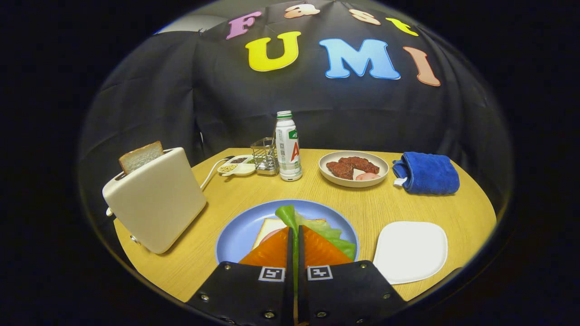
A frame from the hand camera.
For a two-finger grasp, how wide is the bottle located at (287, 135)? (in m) 0.060 meters.
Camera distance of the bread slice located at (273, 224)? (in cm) 20.7 centimeters.
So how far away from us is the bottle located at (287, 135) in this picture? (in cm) 36.2 centimeters.
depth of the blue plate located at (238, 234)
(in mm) 231 millimeters.
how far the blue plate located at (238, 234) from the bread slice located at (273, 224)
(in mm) 84 millimeters.
